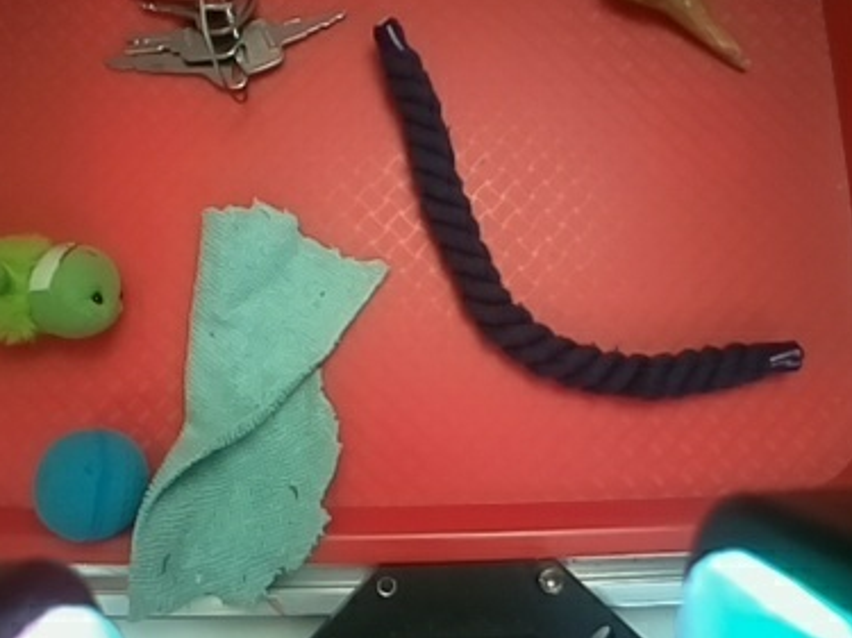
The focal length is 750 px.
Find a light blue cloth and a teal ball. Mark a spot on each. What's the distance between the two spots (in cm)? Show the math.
Light blue cloth: at (260, 409), depth ~ 27.7 cm
Teal ball: at (89, 484), depth ~ 25.6 cm
Gap in the image plane ~ 6.0 cm
Depth gap = 27.7 - 25.6 = 2.1 cm
Straight-line distance = sqrt(gap in the image plane**2 + depth gap**2) = sqrt(6.0**2 + 2.1**2) = 6.4 cm
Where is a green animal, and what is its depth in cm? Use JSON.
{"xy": [30, 291], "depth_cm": 25.9}
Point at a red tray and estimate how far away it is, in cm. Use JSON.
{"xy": [675, 434], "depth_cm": 28.4}
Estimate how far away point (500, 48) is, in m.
0.300
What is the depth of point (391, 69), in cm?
29.2
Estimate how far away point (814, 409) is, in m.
0.285
